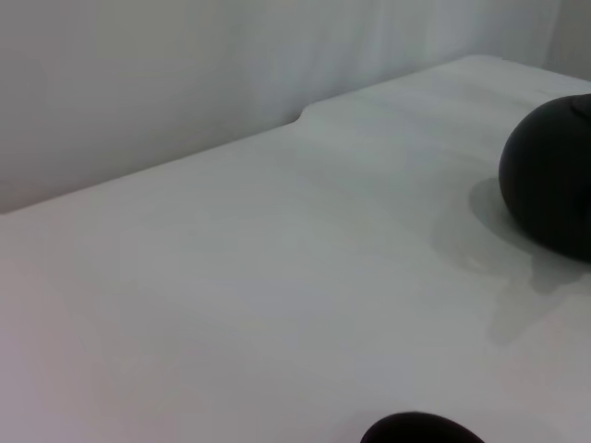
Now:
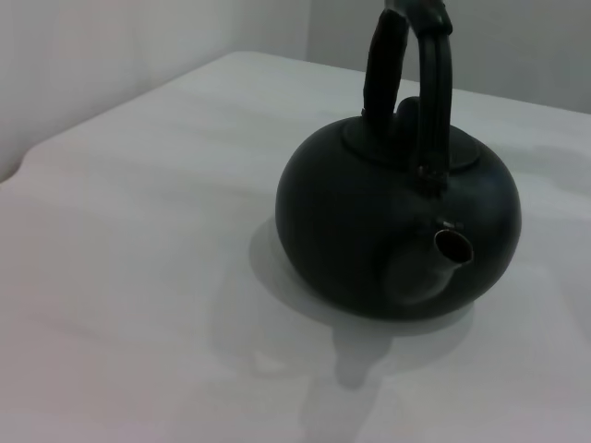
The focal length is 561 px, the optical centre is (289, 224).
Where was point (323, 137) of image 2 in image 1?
[555, 105]
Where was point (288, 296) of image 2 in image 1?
[498, 230]
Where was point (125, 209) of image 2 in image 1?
[374, 153]
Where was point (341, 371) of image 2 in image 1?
[534, 282]
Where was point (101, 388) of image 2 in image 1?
[354, 249]
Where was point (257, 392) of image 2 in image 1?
[464, 278]
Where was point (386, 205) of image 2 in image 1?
out of view
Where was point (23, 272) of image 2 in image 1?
[304, 178]
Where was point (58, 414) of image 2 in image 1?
[327, 256]
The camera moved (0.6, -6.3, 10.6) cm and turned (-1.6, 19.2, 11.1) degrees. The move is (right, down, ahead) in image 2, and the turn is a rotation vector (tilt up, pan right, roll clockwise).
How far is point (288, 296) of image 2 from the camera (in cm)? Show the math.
In image 1: (498, 230)
Lens distortion: small
Without the rotation = (498, 230) rotated by (1.6, -19.2, -11.1) degrees = (298, 194)
Parallax in y = 194 - 296 = -102 px
Pixels from centre = 194 - 224 = -30 px
Depth = (focal length · move down - pixels from centre · move ahead) / parallax = (561 · (-6.3) - (-30) · 10.6) / (-102) = (-3534.3 - (-318)) / (-102) = -3216.3 / (-102) = 31.5 cm
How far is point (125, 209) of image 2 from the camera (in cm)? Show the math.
In image 1: (374, 153)
Lens distortion: small
Without the rotation = (374, 153) rotated by (1.6, -19.2, -11.1) degrees = (168, 139)
Parallax in y = 139 - 209 = -70 px
Pixels from centre = 139 - 224 = -85 px
Depth = (focal length · move down - pixels from centre · move ahead) / parallax = (561 · (-6.3) - (-85) · 10.6) / (-70) = (-3534.3 - (-901)) / (-70) = -2633.3 / (-70) = 37.6 cm
